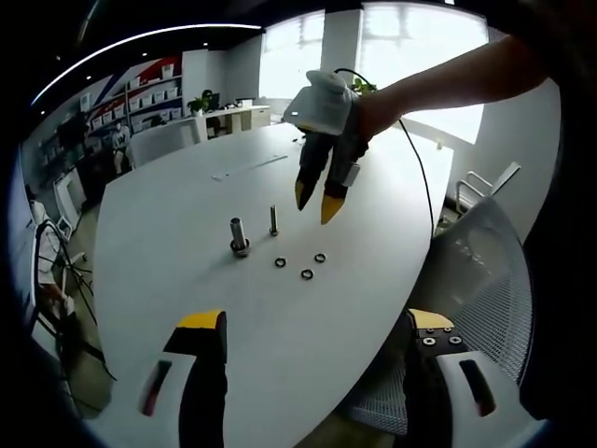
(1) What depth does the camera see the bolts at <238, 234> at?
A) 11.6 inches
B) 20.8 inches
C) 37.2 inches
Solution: A
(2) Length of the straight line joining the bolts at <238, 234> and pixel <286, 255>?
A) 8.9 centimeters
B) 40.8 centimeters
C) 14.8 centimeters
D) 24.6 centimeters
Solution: A
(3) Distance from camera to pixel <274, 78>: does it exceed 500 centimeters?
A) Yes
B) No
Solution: B
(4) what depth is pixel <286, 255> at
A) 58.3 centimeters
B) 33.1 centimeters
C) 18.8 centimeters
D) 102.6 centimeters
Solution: B
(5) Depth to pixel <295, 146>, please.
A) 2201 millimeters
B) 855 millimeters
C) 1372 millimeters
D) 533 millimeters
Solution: B
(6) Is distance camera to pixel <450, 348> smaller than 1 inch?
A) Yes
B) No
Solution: B
